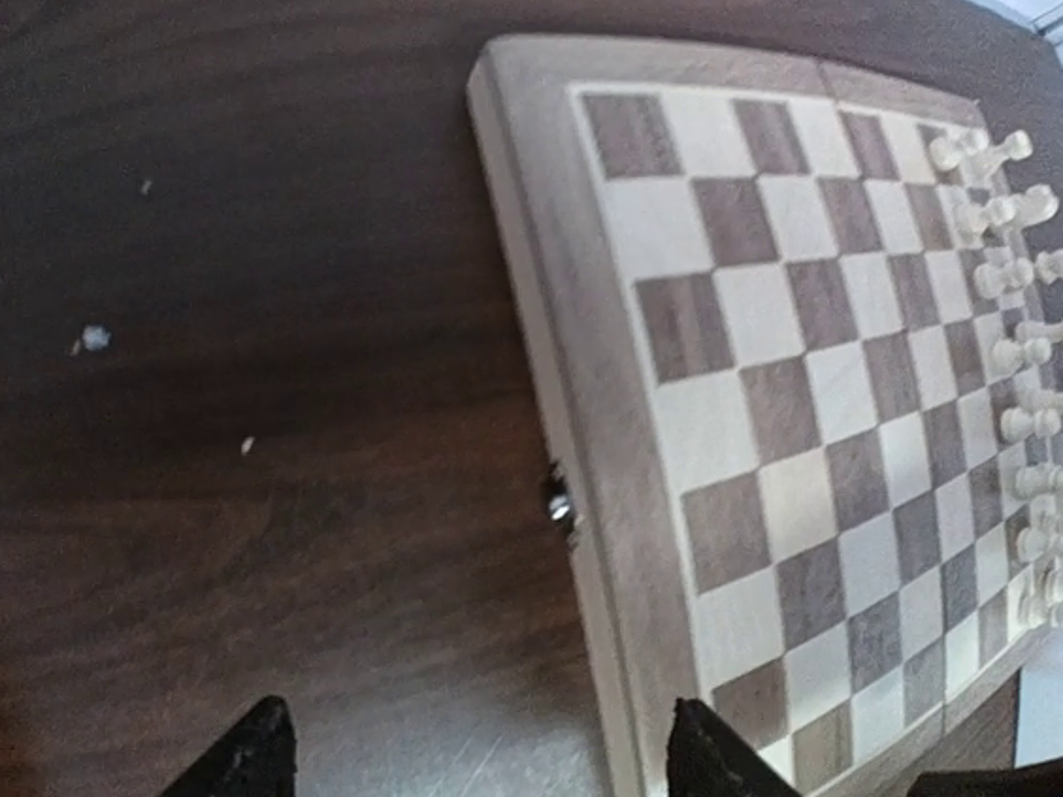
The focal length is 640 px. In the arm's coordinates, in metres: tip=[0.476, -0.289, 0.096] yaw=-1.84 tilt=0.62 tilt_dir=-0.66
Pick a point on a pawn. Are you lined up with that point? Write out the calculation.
Pawn: at (1011, 355)
Spot straight below the gripper: (406, 633)
Gap right in the picture ≈ 0.253 m
Gap up in the picture ≈ 0.094 m
Picture right, in the arm's axes = (cos(yaw), sin(yaw)) = (cos(-1.84), sin(-1.84)) = (-0.266, -0.964)
Picture up, in the arm's axes = (-sin(yaw), cos(yaw)) = (0.964, -0.266)
Move = gap right × picture right + gap up × picture up = 0.253 × (-0.266, -0.964) + 0.094 × (0.964, -0.266) = (0.023, -0.269) m
Goal = tip + move = (0.476, -0.289) + (0.023, -0.269) = (0.499, -0.558) m
Distance to move = √(0.023² + (-0.269)²) = 0.270 m
Lined up (within 0.02 m)? 0.270 ≥ 0.02, so no
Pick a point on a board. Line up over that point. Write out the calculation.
Board: at (758, 326)
Spot straight below the gripper: (406, 633)
Gap right in the picture ≈ 0.103 m
Gap up in the picture ≈ 0.091 m
Picture right, in the arm's axes = (cos(yaw), sin(yaw)) = (cos(-1.84), sin(-1.84)) = (-0.266, -0.964)
Picture up, in the arm's axes = (-sin(yaw), cos(yaw)) = (0.964, -0.266)
Move = gap right × picture right + gap up × picture up = 0.103 × (-0.266, -0.964) + 0.091 × (0.964, -0.266) = (0.060, -0.123) m
Goal = tip + move = (0.476, -0.289) + (0.060, -0.123) = (0.536, -0.412) m
Distance to move = √(0.060² + (-0.123)²) = 0.137 m
Lined up already (within 0.02 m)? 0.137 ≥ 0.02, so no
